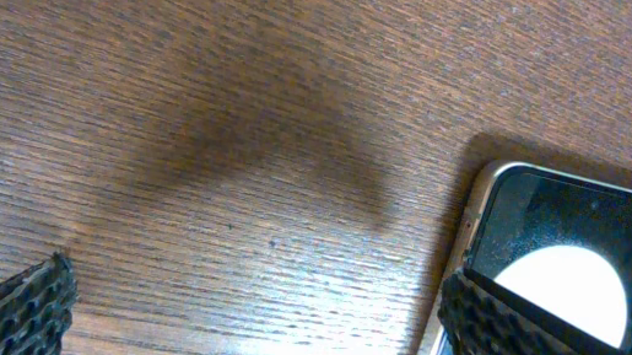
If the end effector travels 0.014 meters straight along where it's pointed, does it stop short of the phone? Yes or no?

yes

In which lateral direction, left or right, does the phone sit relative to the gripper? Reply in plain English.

For the phone, it's right.

